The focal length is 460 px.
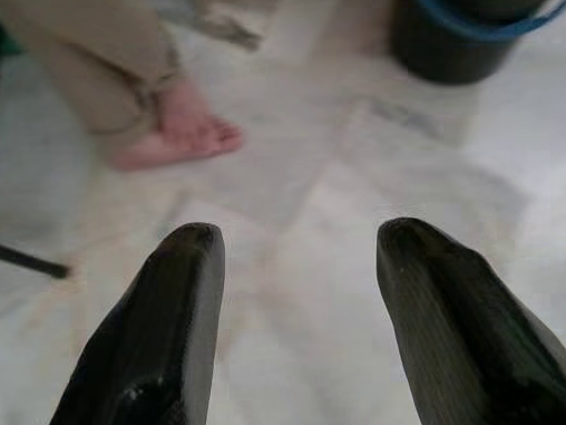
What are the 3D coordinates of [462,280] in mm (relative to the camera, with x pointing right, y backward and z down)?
(27, -69, 10)

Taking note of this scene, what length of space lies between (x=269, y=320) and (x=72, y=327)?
331 mm

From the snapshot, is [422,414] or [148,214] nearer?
[422,414]

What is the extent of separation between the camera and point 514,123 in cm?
83.2

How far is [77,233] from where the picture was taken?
79.8cm

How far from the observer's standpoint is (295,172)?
80.2 centimetres

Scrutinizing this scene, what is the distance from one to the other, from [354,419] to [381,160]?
1.392 feet

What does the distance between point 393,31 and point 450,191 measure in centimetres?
30.7

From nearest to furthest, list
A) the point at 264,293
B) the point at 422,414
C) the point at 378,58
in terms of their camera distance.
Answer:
the point at 422,414, the point at 264,293, the point at 378,58

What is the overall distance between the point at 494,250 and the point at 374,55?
1.401ft

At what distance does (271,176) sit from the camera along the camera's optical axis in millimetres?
802

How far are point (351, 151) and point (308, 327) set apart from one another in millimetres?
322

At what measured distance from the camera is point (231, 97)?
865 millimetres

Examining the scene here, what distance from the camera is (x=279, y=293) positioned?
2.323 ft

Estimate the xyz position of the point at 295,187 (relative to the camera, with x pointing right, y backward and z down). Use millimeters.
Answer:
(22, -791, -43)

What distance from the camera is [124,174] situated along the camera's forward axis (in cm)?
83.0

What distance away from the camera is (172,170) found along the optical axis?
2.704ft

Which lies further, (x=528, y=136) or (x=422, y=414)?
(x=528, y=136)

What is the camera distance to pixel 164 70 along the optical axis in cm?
63.2

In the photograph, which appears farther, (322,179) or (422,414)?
(322,179)

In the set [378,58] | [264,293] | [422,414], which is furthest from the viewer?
[378,58]

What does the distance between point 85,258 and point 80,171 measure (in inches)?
6.72

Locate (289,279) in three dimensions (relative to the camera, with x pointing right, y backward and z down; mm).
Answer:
(9, -718, 105)
